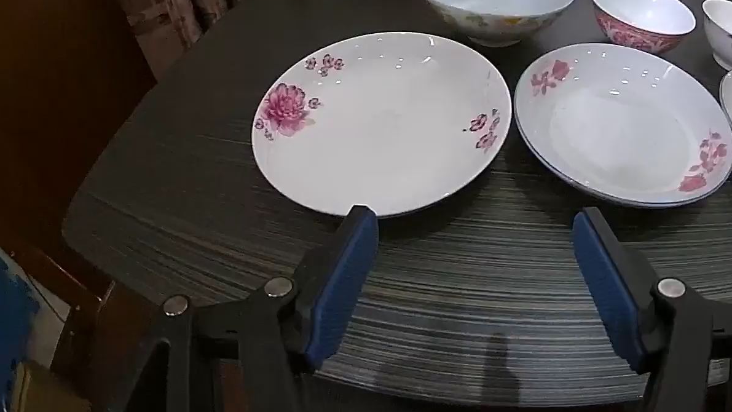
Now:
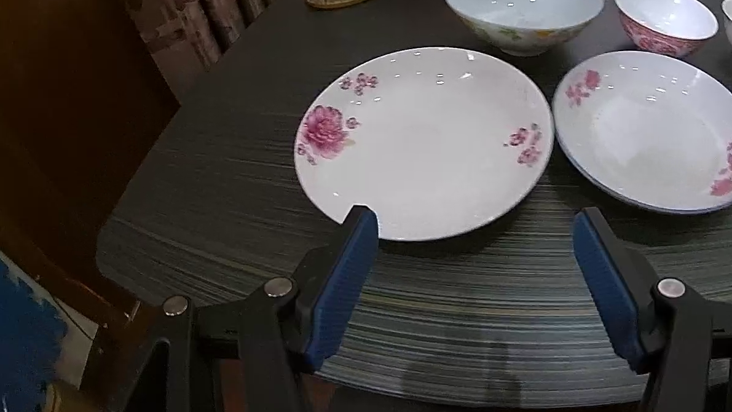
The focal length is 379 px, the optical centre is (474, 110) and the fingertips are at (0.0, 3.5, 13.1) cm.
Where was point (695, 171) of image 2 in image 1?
[664, 166]
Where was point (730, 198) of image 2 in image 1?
[700, 194]
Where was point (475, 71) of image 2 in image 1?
[437, 56]
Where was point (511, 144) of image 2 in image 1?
[470, 129]
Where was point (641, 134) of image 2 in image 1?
[608, 127]
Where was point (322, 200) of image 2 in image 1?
[275, 177]
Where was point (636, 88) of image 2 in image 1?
[604, 79]
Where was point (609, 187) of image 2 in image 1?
[571, 178]
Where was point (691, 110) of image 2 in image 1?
[663, 105]
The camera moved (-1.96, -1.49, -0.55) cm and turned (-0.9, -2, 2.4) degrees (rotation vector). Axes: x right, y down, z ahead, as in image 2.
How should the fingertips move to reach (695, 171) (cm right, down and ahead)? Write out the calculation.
In image 1: (664, 166)
Lens distortion: too large to triangulate
Depth: about 24.5 cm
Right of the camera: about 16.5 cm
Down from the camera: about 4.5 cm
From the fingertips = (right, down, depth) - fingertips = (16.5, 4.5, 24.5) - (0.0, 3.5, 13.1) = (16.5, 1.0, 11.4) cm
Is that point where the fingertips would close? no
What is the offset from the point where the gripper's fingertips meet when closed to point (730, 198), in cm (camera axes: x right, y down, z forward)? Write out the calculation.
In image 1: (700, 194)
Lens distortion: too large to triangulate
Depth: about 19.9 cm
Right of the camera: about 16.6 cm
Down from the camera: about 5.7 cm
From the fingertips = (right, down, depth) - fingertips = (16.6, 5.7, 19.9) - (0.0, 3.5, 13.1) = (16.6, 2.2, 6.8) cm
Is that point where the fingertips would close? no
